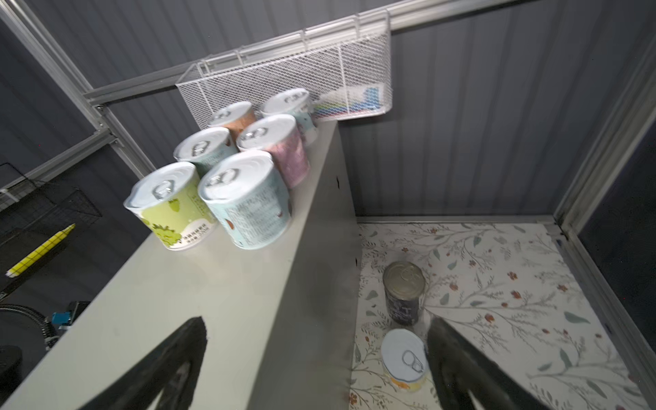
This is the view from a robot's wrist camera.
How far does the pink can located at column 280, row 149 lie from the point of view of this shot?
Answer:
25.3 cm
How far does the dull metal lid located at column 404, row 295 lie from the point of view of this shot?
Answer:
40.3 cm
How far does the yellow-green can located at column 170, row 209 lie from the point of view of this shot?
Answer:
22.8 cm
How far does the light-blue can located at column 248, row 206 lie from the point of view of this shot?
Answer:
20.0 cm
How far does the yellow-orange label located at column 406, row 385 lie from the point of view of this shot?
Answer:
36.5 cm
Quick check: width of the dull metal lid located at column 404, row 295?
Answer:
7.3 cm
